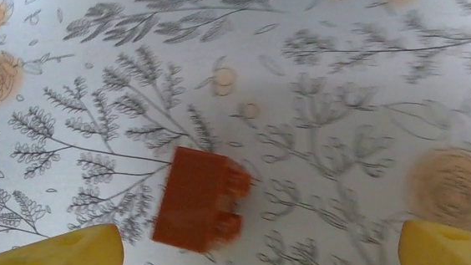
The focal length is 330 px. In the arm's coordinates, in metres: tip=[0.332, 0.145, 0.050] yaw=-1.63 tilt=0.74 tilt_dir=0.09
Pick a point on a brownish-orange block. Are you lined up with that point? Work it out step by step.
Brownish-orange block: pixel (198, 220)
Spot straight below the gripper: (273, 232)
Offset right in the picture ≈ -0.021 m
Offset up in the picture ≈ 0.006 m
Picture right, in the arm's axes = (cos(yaw), sin(yaw)) = (cos(-1.63), sin(-1.63)) = (-0.059, -0.998)
Picture up, in the arm's axes = (-sin(yaw), cos(yaw)) = (0.998, -0.059)
Move = offset right × picture right + offset up × picture up = -0.021 × (-0.059, -0.998) + 0.006 × (0.998, -0.059) = (0.007, 0.021) m
Target = tip + move = (0.332, 0.145) + (0.007, 0.021) = (0.339, 0.166) m
Length of the move = √(0.007² + 0.021²) = 0.022 m
Lined up (within 0.02 m)? 0.022 ≥ 0.02, so no
